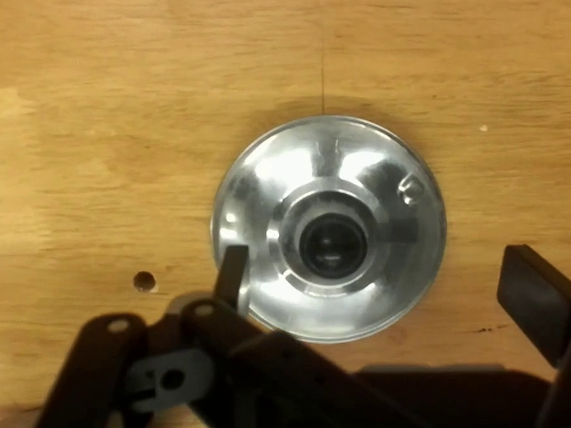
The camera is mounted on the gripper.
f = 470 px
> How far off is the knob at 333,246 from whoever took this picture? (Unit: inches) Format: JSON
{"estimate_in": 6.9}
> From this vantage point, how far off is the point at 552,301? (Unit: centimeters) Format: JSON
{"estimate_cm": 12.9}
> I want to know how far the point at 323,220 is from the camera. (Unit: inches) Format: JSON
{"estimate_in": 6.8}
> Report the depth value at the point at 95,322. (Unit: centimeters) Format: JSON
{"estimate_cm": 10.7}
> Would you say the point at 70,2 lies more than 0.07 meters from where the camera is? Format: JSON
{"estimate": true}
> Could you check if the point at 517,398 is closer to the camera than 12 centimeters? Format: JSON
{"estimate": true}
